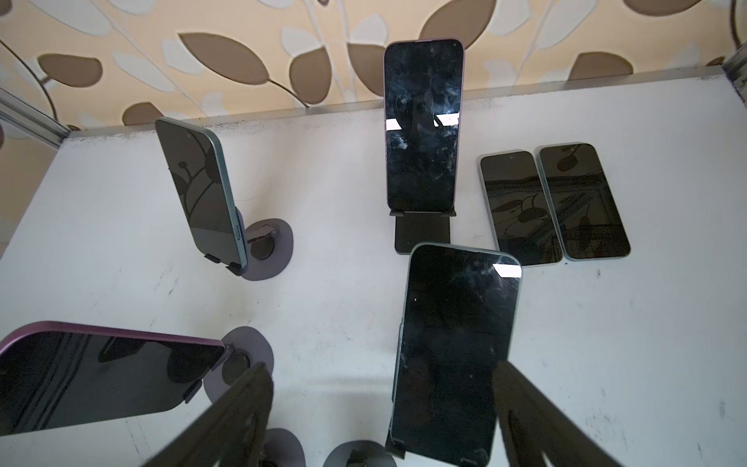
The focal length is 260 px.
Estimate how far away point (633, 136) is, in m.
0.358
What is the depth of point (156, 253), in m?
0.383
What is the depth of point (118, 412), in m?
0.207
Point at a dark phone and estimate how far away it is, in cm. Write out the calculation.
Location: (525, 234)
Endpoints: (501, 154), (534, 264)
Apparent span = √((534 - 501)² + (264 - 154)²) = 115 px
Real span ≈ 14.5 cm
Depth = focal length · real span / apparent span = 260 · 14.5 / 115 = 32.8 cm
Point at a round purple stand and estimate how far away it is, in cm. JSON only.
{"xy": [247, 346], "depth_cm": 31.8}
